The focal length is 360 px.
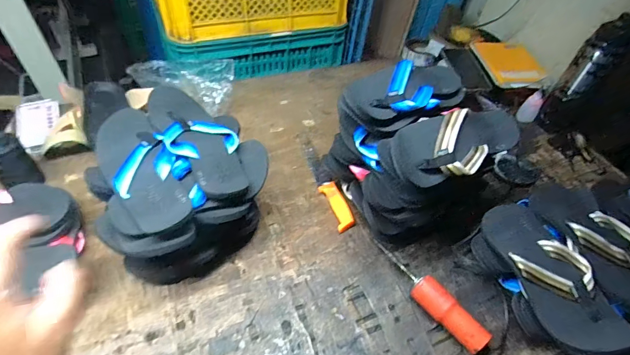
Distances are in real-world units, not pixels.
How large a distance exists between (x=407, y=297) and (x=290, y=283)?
194 millimetres

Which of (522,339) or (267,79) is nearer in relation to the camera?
(522,339)

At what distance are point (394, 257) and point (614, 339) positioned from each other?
0.314m

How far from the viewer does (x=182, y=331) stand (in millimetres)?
528

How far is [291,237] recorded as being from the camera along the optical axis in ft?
2.130

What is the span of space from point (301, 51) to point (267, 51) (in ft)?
0.355

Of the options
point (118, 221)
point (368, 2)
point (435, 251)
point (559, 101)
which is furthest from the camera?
point (368, 2)

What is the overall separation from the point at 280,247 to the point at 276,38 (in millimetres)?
627

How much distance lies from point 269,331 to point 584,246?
0.497 metres

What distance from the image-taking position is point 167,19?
2.892 feet

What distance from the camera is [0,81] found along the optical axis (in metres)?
1.442

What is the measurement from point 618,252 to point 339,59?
2.858 ft

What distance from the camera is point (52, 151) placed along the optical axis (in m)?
0.744

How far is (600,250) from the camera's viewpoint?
52.1 cm

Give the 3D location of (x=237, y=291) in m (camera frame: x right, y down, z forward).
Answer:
(-0.125, 0.183, 0.575)

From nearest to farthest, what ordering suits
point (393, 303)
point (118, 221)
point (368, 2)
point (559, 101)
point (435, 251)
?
point (118, 221) < point (393, 303) < point (435, 251) < point (559, 101) < point (368, 2)

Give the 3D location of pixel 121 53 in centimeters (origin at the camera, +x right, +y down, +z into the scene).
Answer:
(-114.2, -72.8, 215.3)

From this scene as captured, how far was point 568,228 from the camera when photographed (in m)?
0.548

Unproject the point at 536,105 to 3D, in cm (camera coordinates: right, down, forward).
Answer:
(56.3, -18.3, 89.1)

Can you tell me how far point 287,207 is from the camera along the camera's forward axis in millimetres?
698

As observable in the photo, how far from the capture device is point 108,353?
50.2 centimetres

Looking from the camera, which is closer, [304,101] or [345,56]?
[304,101]

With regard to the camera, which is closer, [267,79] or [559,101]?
[559,101]
